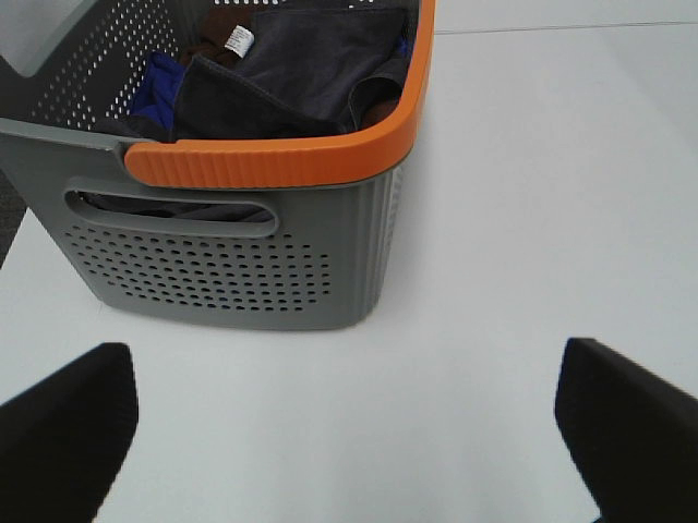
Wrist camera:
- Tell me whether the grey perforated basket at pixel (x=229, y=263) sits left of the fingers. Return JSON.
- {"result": true}
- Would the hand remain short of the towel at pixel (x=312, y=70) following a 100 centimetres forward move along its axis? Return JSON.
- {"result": false}
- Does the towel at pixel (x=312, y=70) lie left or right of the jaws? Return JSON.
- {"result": "left"}
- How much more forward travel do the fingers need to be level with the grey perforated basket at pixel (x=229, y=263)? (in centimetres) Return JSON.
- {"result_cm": 20.7}
